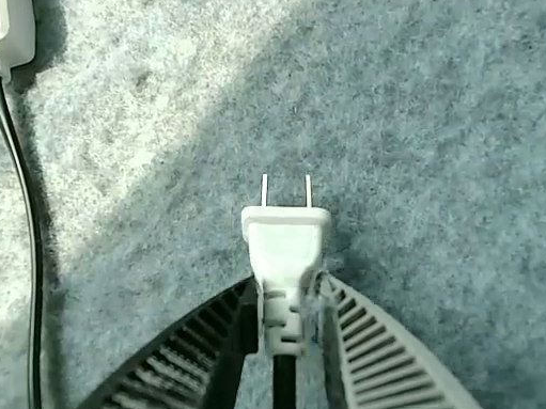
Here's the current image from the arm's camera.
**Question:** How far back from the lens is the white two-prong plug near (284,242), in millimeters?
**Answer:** Roughly 128 millimeters.

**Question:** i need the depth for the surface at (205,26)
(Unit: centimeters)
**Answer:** It's about 18.2 centimeters away.

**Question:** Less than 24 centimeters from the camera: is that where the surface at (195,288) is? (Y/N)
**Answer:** Y

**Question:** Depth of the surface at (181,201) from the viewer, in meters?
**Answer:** I'd say 0.161 meters.

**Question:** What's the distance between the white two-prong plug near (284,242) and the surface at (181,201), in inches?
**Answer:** About 1.9 inches.

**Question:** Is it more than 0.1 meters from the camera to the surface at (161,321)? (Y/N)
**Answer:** Y

